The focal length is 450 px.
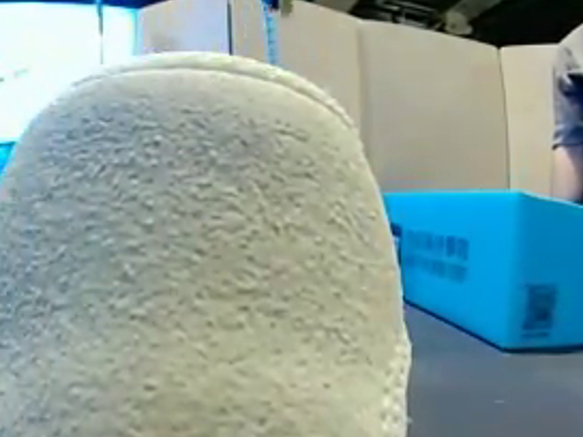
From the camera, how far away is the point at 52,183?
0.06 meters

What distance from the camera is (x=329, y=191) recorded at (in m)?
0.07

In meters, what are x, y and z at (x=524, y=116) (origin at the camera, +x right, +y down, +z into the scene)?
(1.239, -0.601, 2.140)

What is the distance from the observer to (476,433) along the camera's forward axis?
214 millimetres

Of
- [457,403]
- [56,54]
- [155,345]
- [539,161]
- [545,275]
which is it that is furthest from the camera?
[539,161]

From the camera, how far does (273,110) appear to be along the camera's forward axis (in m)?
0.07

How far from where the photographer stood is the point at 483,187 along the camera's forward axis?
2.20 metres

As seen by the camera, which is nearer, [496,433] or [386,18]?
[496,433]

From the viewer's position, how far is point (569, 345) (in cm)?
39.0

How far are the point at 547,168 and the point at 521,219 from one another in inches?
79.29

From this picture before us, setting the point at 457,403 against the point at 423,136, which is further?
the point at 423,136

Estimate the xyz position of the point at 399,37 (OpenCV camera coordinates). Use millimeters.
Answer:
(576, -934, 2132)

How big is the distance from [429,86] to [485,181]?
53.8 cm

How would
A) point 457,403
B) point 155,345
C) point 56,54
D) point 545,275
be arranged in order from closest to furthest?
point 155,345 < point 457,403 < point 545,275 < point 56,54

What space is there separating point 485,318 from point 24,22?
1917 mm

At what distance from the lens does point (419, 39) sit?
214.7 centimetres

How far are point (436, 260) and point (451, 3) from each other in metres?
5.40

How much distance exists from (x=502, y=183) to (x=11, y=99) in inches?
91.05

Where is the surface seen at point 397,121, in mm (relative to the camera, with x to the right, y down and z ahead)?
(520, -485, 2124)

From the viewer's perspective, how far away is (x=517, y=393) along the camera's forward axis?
0.28 metres

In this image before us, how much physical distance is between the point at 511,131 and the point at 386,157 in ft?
2.55

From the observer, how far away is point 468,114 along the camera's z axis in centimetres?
218.1
